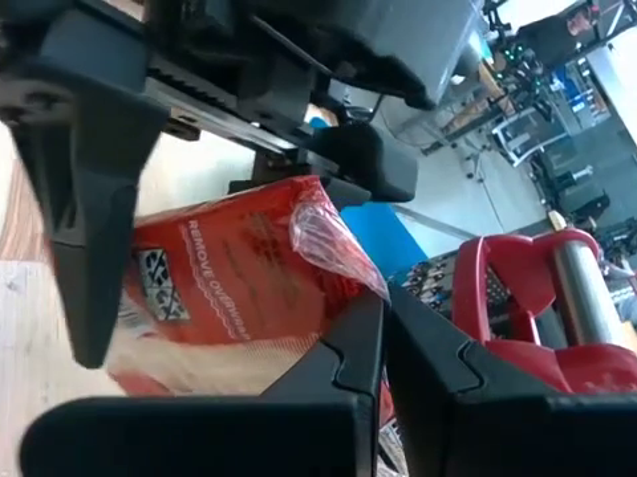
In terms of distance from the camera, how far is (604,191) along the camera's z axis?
4.03m

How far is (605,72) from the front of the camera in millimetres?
4075

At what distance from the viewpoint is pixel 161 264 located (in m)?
0.13

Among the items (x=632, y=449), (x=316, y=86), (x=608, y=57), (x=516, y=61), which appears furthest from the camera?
(x=608, y=57)

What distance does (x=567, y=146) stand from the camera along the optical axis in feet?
13.88

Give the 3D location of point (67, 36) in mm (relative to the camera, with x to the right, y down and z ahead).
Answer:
(-54, -44, 97)

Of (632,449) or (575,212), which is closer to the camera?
(632,449)

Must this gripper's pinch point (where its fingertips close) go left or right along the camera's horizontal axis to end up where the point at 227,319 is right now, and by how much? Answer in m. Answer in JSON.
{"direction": "left", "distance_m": 0.045}

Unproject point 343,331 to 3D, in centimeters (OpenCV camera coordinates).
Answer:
(0.5, 1.7, 7.9)

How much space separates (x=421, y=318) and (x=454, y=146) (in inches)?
194.65

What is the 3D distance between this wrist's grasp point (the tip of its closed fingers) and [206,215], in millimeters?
55

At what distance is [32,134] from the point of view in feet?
0.39

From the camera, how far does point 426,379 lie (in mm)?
67

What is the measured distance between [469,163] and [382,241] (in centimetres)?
461.3

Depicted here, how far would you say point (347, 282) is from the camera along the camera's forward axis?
0.10 m

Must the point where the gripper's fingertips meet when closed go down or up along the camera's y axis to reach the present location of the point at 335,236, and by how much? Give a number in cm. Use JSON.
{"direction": "up", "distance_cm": 1.8}

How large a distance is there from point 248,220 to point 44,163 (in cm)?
5.7

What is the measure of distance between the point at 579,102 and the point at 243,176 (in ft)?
15.71

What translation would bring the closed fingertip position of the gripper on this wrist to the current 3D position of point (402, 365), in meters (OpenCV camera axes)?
(-0.002, 0.007, -0.026)

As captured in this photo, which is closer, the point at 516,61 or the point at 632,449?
the point at 632,449

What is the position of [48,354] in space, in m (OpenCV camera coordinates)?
(-0.150, 0.065, 0.252)

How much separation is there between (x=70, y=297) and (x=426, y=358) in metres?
0.10

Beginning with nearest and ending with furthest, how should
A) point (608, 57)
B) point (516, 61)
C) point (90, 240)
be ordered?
point (90, 240) < point (516, 61) < point (608, 57)

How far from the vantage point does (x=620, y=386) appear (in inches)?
6.78

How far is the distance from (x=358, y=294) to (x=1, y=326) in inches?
9.02

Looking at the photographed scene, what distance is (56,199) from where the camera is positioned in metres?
0.12

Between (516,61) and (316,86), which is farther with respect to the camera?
(516,61)
